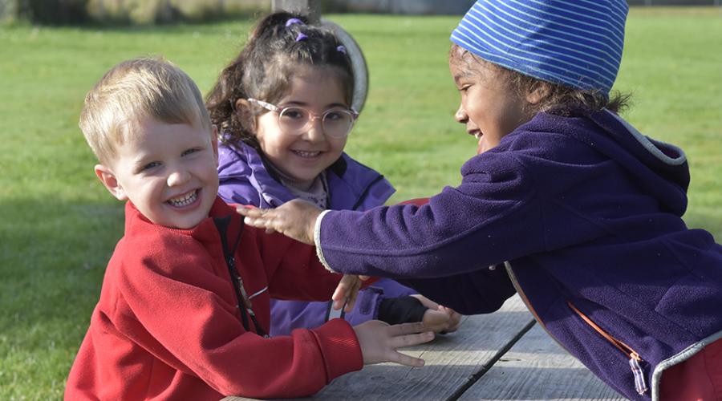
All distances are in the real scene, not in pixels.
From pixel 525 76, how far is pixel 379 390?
84 centimetres

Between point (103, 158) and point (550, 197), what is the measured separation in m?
1.07

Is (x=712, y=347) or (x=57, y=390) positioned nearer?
(x=712, y=347)

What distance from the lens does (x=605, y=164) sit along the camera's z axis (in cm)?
221

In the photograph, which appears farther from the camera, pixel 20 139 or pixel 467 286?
pixel 20 139

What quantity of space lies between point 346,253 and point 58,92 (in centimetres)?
1281

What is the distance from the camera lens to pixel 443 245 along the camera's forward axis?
213 centimetres

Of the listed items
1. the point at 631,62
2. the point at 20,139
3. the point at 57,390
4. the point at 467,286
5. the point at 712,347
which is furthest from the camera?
the point at 631,62

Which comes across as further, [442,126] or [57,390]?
[442,126]

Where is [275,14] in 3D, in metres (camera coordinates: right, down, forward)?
(-0.30, -0.66, 3.49)

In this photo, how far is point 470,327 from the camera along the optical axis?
3.04 metres

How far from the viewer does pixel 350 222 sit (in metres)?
2.23

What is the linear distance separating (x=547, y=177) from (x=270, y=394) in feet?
2.57

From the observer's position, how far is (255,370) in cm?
218

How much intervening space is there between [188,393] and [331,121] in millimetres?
1213

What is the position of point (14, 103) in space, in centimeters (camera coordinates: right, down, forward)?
(-460, -128, 1305)

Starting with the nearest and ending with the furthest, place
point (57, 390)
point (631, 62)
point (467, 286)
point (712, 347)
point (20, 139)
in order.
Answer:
1. point (712, 347)
2. point (467, 286)
3. point (57, 390)
4. point (20, 139)
5. point (631, 62)

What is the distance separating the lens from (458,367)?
2615mm

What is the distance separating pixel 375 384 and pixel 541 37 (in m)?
0.94

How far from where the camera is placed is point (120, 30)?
80.3ft

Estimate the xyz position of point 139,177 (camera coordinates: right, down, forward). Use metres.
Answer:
(-0.52, -0.05, 2.31)

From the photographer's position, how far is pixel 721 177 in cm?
903

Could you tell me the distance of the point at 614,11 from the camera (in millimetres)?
2377
